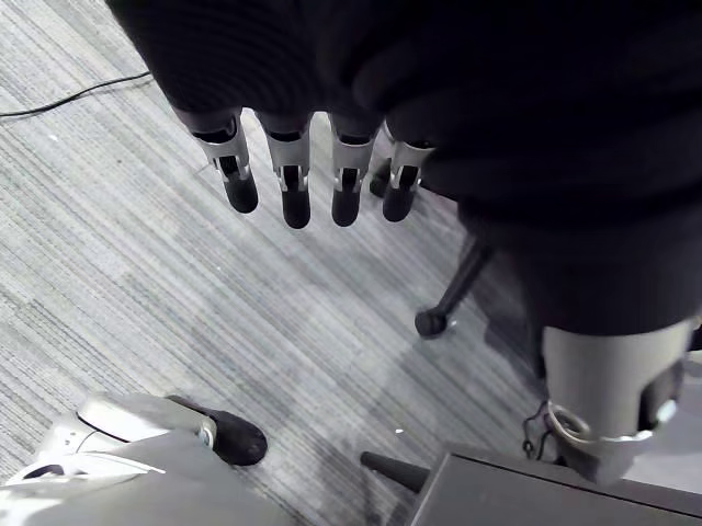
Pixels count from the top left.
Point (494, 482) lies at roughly fourteen inches from the camera.
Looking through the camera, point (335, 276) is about twenty-six inches away.
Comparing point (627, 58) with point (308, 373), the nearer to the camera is point (627, 58).
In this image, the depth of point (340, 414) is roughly twenty-three inches.
